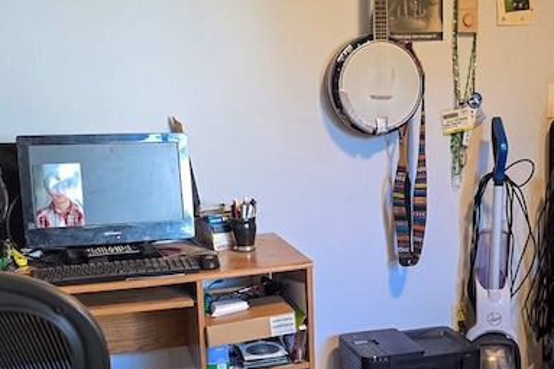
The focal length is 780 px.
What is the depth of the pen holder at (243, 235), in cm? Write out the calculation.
Opposite edges: (243, 218), (243, 252)
Physical span: about 10.5 cm
Apparent span = 252 - 218 = 34 px
Depth = focal length * physical span / apparent span = 780 * 10.5 / 34 = 240.9 cm
